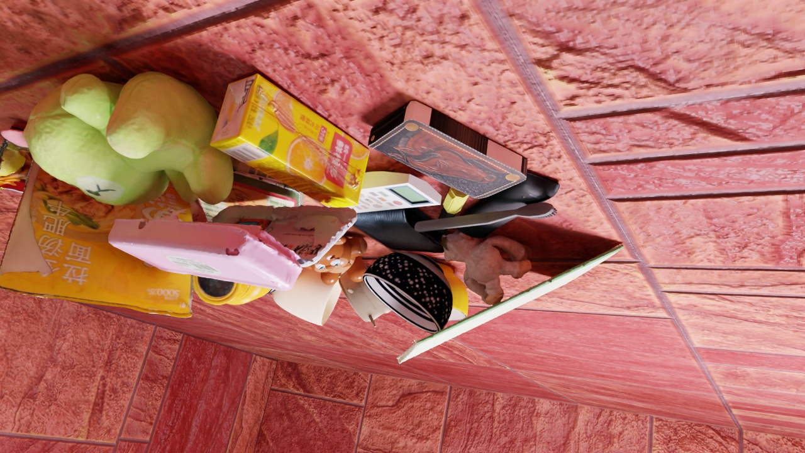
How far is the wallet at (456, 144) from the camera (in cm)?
48.7
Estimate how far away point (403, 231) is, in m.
0.675
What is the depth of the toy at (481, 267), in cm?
67.1
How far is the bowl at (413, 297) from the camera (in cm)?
72.8
